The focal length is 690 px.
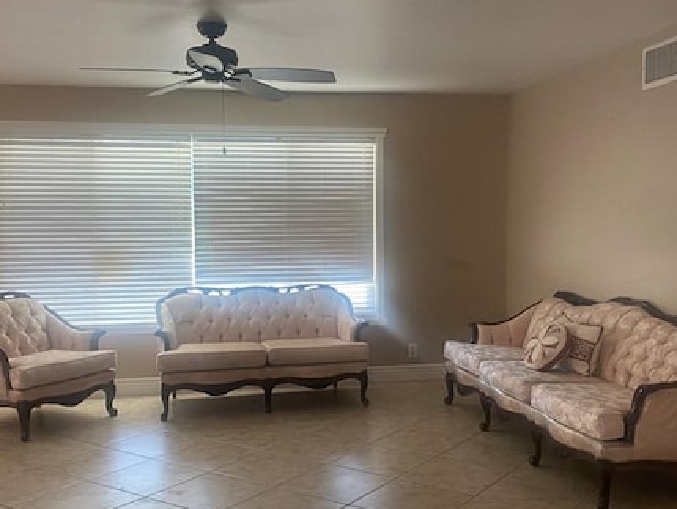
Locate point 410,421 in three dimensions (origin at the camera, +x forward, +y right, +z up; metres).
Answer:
(5.32, 0.55, -1.28)

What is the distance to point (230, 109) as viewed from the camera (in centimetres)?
643

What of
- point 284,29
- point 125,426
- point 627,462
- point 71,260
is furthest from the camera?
point 71,260

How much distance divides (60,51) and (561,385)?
13.3ft

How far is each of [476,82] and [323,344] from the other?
2680 mm

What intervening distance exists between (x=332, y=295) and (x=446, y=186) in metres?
1.56

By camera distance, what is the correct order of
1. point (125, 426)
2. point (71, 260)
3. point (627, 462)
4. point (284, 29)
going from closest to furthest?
point (627, 462) < point (284, 29) < point (125, 426) < point (71, 260)

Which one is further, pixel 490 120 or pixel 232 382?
pixel 490 120

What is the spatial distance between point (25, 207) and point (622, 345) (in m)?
4.99

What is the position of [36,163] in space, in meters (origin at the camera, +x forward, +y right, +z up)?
(6.13, -2.68, 0.81)

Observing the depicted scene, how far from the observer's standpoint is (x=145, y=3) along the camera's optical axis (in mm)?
3853

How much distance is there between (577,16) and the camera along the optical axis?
4.25 meters

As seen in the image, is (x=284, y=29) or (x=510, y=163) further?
(x=510, y=163)

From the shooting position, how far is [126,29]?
14.2ft

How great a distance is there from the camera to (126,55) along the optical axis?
4991 millimetres

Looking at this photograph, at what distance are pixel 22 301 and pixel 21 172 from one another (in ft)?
3.87

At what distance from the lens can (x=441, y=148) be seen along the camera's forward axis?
677cm

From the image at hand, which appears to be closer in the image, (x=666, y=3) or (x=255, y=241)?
(x=666, y=3)

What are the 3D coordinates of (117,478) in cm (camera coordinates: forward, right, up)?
(410, -132, -133)

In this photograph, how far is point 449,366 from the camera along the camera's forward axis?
5737 mm

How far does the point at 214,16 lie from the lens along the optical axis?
4.07m

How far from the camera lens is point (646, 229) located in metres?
4.72

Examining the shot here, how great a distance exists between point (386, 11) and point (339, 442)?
2.83 m
